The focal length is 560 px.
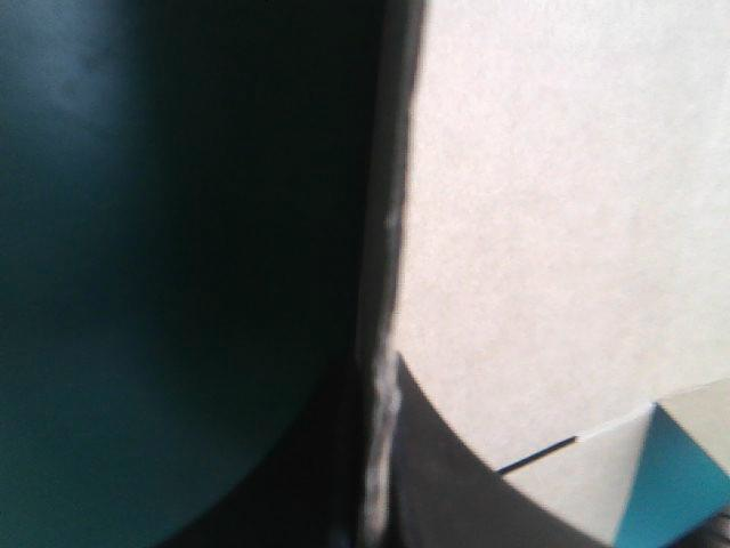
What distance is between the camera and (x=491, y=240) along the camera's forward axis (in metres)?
0.191

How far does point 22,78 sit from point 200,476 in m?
0.118

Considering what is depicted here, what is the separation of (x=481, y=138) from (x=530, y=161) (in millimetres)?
23

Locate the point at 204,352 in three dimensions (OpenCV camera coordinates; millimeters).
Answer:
(-43, 29, 157)

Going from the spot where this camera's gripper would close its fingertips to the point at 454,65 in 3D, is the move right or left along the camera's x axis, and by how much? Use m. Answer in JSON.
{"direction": "right", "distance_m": 0.026}

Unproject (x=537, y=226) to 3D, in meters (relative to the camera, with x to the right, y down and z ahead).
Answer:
(0.062, -0.007, 0.199)

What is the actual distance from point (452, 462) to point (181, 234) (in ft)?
0.307

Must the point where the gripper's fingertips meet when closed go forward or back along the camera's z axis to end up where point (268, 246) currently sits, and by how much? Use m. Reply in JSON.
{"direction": "forward", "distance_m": 0.036}

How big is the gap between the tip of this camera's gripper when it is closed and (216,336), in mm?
56

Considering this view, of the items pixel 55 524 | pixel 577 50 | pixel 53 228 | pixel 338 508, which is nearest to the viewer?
pixel 338 508

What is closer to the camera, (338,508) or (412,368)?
(338,508)

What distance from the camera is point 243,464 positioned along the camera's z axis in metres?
0.176

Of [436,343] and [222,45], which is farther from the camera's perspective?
[436,343]

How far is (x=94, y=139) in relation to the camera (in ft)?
0.414

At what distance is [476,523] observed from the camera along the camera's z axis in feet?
0.201

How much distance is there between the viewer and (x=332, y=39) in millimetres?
146

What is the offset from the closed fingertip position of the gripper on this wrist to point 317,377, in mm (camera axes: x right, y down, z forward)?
(-15, 10, 60)

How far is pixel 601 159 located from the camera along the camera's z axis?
0.202m

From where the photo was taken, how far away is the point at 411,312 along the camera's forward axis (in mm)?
185

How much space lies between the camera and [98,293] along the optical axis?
138 mm

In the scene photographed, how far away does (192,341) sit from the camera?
154 mm

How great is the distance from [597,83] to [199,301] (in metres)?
0.145

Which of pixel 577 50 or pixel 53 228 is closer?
pixel 53 228

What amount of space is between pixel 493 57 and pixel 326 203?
66mm

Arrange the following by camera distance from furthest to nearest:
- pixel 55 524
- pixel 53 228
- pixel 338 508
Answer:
pixel 55 524 > pixel 53 228 > pixel 338 508

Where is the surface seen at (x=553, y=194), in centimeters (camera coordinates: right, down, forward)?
(6.7, -1.8, 19.7)
